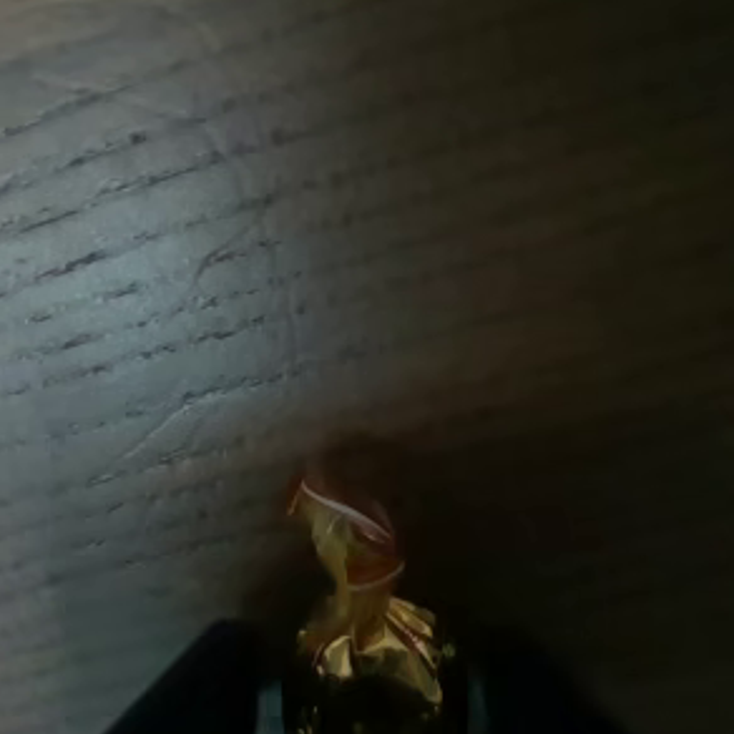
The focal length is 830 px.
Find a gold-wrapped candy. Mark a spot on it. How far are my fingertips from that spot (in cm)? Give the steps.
Where the fingertips would meet: pixel (385, 625), depth ≈ 9.9 cm
Gold-wrapped candy: pixel (373, 687), depth ≈ 8.4 cm
Forward = object depth - fingertip depth = 8.4 - 9.9 = -1.5 cm
Right of the fingertips ≈ -0.1 cm
Down from the fingertips ≈ 0.2 cm
Straight-line distance = sqrt(forward^2 + right^2 + down^2) = sqrt((-1.5)^2 + (-0.1)^2 + 0.2^2) = 1.5 cm
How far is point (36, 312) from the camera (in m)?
0.092
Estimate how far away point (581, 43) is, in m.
0.087
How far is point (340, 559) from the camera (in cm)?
8.4
